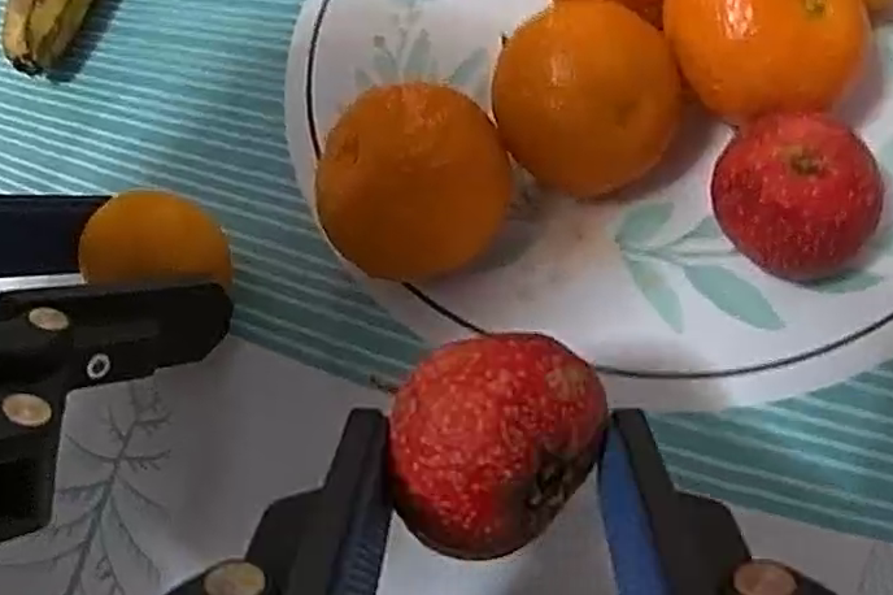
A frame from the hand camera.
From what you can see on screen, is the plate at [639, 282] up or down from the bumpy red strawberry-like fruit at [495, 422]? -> up
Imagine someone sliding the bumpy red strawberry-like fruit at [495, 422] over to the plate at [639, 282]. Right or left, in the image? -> right
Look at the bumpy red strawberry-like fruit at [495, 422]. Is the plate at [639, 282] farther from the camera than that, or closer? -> farther
